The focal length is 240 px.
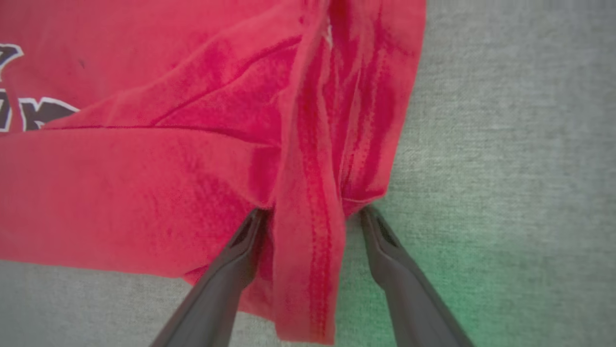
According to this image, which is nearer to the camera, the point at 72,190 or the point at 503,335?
the point at 503,335

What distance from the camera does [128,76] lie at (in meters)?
0.11

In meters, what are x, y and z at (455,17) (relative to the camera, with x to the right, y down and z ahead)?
(0.056, -0.060, 0.089)

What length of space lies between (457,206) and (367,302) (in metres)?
0.05

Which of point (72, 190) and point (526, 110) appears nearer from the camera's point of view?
point (526, 110)

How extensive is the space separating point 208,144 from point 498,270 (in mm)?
120

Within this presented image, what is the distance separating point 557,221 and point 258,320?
0.402 feet

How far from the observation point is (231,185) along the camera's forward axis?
98 mm

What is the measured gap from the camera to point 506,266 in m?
0.08

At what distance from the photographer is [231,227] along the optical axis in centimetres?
10.0

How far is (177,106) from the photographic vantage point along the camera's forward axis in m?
0.10

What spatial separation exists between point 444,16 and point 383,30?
0.03 meters

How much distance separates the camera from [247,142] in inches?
3.69

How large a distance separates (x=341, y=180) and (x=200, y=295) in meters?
0.06

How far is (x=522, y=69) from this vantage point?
0.272ft

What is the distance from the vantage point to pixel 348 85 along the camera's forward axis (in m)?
0.09

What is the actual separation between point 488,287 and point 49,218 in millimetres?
208

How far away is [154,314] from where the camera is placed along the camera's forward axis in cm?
11.9

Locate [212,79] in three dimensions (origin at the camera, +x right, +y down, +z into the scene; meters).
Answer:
(-0.040, -0.039, 0.098)

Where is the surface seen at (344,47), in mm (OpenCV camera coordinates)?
(13, -47, 87)

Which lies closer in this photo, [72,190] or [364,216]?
[364,216]
